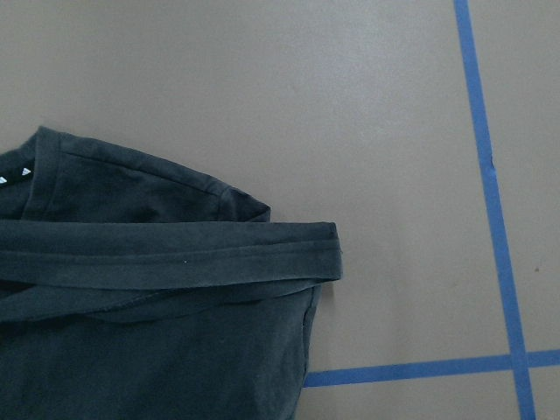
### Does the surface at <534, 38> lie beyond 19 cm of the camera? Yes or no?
Yes.

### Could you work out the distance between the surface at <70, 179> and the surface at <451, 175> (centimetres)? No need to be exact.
27 cm.

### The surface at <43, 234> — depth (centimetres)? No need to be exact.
27 cm.

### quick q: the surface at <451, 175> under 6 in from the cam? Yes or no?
No.

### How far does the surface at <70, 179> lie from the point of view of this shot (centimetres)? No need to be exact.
29 cm.

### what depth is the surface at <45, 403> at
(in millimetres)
265 mm.

